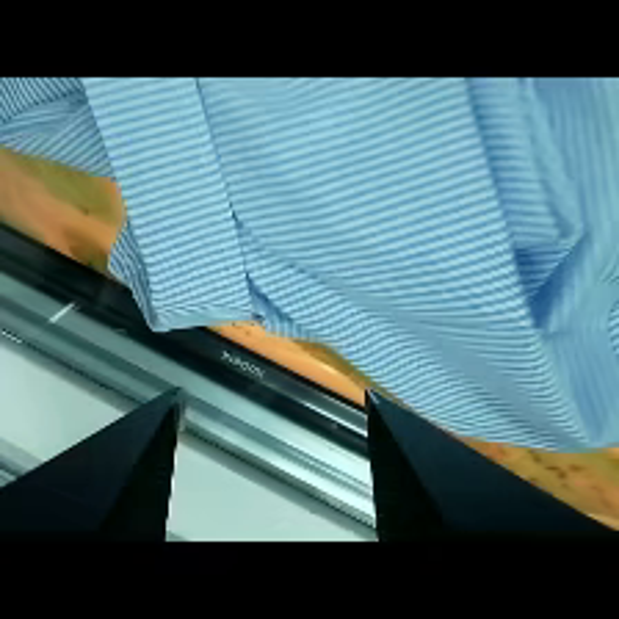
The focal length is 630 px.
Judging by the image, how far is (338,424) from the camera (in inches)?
15.48

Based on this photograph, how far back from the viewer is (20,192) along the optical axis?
42.2 centimetres

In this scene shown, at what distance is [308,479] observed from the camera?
404mm

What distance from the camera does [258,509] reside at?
0.41 metres

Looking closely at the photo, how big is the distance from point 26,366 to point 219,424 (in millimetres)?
150

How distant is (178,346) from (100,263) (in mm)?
74

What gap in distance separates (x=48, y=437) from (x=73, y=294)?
4.19 inches

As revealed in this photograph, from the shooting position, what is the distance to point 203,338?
1.345 ft

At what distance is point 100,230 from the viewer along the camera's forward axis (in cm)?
40.9

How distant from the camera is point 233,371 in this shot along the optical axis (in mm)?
407

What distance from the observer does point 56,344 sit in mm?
441

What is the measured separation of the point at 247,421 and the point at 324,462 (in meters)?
0.06

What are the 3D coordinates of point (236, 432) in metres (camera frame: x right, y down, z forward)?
(-0.021, 0.058, 0.412)

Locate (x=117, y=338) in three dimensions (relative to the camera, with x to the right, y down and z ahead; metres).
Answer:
(-0.102, -0.003, 0.427)

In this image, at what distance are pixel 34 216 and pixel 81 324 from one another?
0.256 feet

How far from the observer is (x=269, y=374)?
1.314 ft

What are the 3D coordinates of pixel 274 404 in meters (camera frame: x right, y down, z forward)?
(0.004, 0.039, 0.402)
